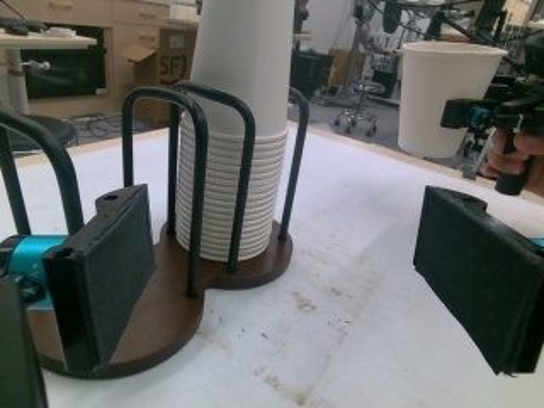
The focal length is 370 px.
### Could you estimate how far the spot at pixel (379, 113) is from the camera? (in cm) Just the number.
410.0

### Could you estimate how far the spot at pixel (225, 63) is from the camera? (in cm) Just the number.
21.8

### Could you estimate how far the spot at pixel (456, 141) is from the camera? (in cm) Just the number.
33.6

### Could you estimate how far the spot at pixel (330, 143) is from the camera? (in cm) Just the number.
63.0

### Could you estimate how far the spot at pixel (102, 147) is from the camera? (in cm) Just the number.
46.6

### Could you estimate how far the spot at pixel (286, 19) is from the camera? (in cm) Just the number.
22.0

